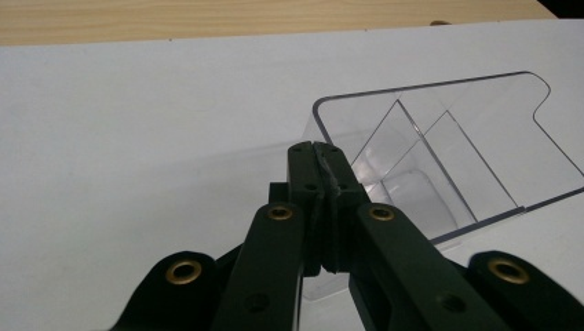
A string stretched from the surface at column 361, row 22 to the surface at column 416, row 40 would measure 7.3 cm.
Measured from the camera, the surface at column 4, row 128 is 19.1 cm away.
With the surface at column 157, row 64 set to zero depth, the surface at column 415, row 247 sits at -18.1 cm.
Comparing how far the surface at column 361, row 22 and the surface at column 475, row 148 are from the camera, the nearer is the surface at column 475, row 148.
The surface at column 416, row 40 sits 33.0 cm from the camera.
